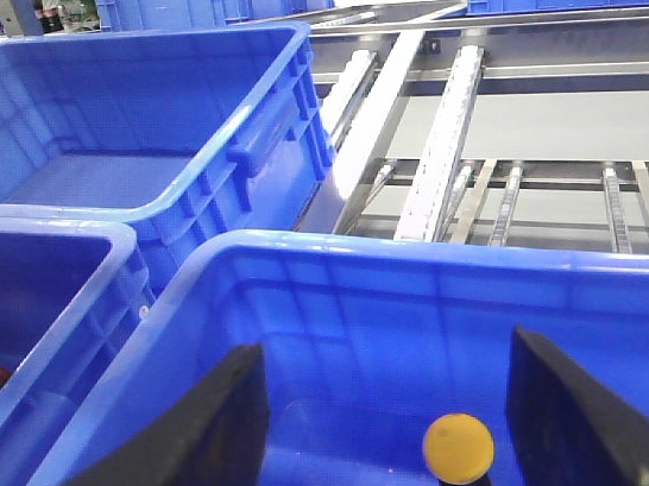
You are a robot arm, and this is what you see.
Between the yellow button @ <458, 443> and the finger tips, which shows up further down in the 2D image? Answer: the yellow button @ <458, 443>
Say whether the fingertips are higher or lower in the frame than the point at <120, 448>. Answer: higher
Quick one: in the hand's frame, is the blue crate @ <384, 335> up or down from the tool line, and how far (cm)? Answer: down: 12.7 cm
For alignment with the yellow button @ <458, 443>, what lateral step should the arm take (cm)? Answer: right: 4.2 cm
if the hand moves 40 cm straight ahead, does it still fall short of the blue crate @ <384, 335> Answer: nope
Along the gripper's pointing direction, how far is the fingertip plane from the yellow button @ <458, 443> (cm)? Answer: 16.3 cm
